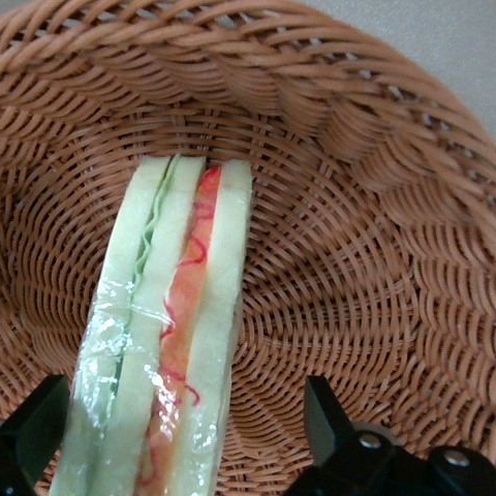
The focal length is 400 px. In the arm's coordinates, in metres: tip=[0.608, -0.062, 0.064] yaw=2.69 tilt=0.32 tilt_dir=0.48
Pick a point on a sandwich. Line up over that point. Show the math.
Sandwich: at (171, 340)
Spot straight below the gripper: (190, 381)
Gap right in the picture ≈ 0.001 m
Gap up in the picture ≈ 0.035 m
Picture right, in the arm's axes = (cos(yaw), sin(yaw)) = (cos(2.69), sin(2.69)) = (-0.900, 0.436)
Picture up, in the arm's axes = (-sin(yaw), cos(yaw)) = (-0.436, -0.900)
Move = gap right × picture right + gap up × picture up = 0.001 × (-0.900, 0.436) + 0.035 × (-0.436, -0.900) = (-0.016, -0.031) m
Target = tip + move = (0.608, -0.062) + (-0.016, -0.031) = (0.592, -0.093) m
Length of the move = √((-0.016)² + (-0.031)²) = 0.035 m
Lined up to begin with (within 0.02 m)? 0.035 ≥ 0.02, so no
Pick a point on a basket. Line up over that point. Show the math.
Basket: at (381, 207)
Spot straight below the gripper: (190, 381)
Gap right in the picture ≈ 0.073 m
Gap up in the picture ≈ 0.062 m
Picture right, in the arm's axes = (cos(yaw), sin(yaw)) = (cos(2.69), sin(2.69)) = (-0.900, 0.436)
Picture up, in the arm's axes = (-sin(yaw), cos(yaw)) = (-0.436, -0.900)
Move = gap right × picture right + gap up × picture up = 0.073 × (-0.900, 0.436) + 0.062 × (-0.436, -0.900) = (-0.093, -0.024) m
Target = tip + move = (0.608, -0.062) + (-0.093, -0.024) = (0.515, -0.086) m
Length of the move = √((-0.093)² + (-0.024)²) = 0.096 m
Lined up to begin with (within 0.02 m)? 0.096 ≥ 0.02, so no
